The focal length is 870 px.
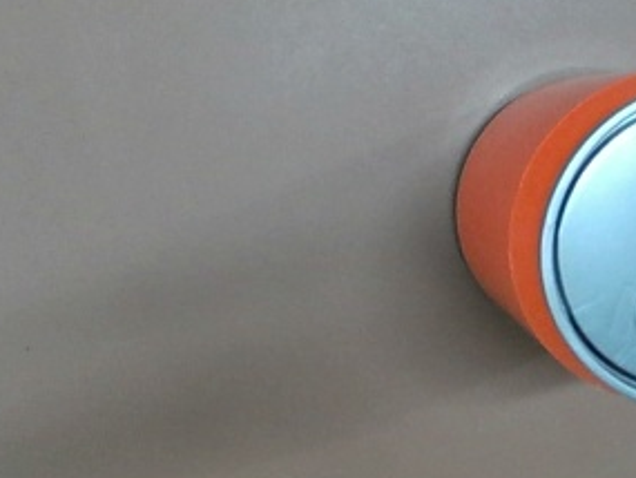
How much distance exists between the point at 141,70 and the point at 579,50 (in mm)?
307

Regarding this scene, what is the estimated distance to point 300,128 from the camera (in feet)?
2.028

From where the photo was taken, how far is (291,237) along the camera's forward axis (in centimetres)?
63.1

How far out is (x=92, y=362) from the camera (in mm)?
646

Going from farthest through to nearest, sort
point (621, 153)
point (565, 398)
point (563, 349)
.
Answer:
point (565, 398) > point (563, 349) > point (621, 153)

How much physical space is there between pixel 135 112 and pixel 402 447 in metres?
0.318

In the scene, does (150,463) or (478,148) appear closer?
(478,148)

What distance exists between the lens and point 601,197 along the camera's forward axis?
0.441 meters

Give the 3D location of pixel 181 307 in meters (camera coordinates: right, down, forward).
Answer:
(-0.102, 0.051, 0.639)

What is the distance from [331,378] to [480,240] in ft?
0.558

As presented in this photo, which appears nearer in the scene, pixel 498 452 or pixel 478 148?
pixel 478 148

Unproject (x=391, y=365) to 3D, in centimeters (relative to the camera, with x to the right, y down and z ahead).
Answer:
(5.4, 9.3, 64.5)

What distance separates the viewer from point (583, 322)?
1.479 feet

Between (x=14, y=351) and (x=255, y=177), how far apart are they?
22.7 cm

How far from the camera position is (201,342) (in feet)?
2.110

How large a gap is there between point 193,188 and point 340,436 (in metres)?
0.216

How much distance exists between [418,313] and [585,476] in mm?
179

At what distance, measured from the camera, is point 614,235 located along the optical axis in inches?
17.47

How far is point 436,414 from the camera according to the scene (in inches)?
25.62

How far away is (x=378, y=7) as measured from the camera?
0.604m

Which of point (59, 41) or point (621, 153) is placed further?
point (59, 41)

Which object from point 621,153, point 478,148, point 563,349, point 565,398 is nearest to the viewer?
point 621,153

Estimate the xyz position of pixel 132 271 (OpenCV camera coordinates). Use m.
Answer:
(-0.138, 0.024, 0.635)
